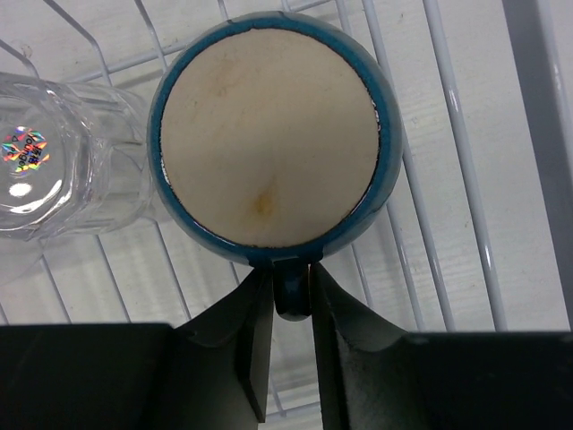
Operator: Find the depth of the blue mug @ <273, 134>. Answer in centimetres. Answer in JSON.
Robot: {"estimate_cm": 9.9}
Operator: Find the depth of point <413, 54>. Answer in centimetres. Answer in JSON.
Robot: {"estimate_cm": 17.5}
Operator: Find the depth of point <539, 60>. Answer in centimetres. Answer in JSON.
Robot: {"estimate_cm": 17.3}
Operator: Find the depth of point <179, 255>. Answer in centimetres. Answer in JSON.
Robot: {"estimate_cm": 19.2}
Operator: Find the depth of point <246, 362>. Answer in centimetres. Answer in JSON.
Robot: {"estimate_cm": 7.0}
Operator: Find the depth of point <342, 42>. Answer in centimetres. Answer in JSON.
Robot: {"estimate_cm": 10.0}
Operator: How much distance separates the camera from point <423, 322>? Answer in centimetres. Answer in JSON.
Robot: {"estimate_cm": 19.2}
Operator: Could you estimate how far point <44, 261> is from the camera? Answer in centimetres. Answer in JSON.
Robot: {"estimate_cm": 19.5}
